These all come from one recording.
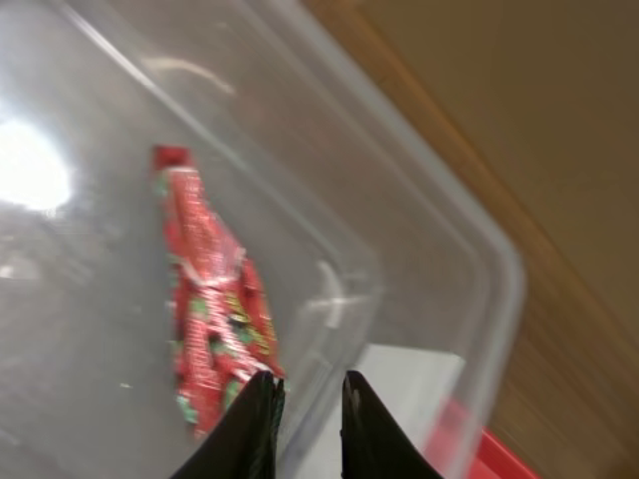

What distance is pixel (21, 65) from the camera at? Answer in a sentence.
The depth is 0.201 m.
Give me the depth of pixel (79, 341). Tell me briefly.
About 0.188 m.
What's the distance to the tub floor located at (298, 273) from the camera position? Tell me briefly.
About 0.247 m from the camera.
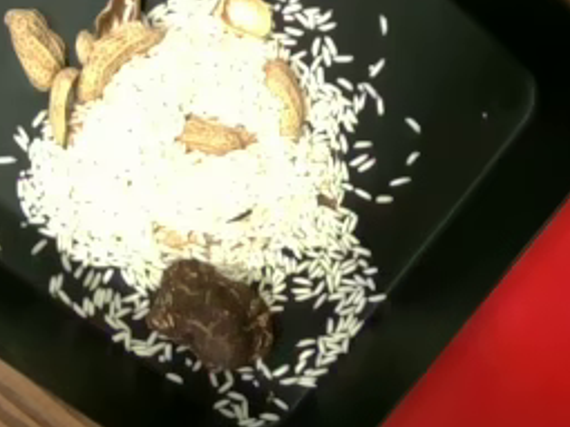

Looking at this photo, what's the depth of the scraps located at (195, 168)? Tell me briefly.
0.239 m from the camera.
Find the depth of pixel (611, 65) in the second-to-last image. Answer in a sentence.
It's roughly 0.324 m from the lens.
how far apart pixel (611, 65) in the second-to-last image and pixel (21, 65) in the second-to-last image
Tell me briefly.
Straight line: 0.384 m.
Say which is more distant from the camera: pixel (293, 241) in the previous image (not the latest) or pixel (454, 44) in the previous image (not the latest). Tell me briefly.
Probably pixel (454, 44) in the previous image (not the latest).
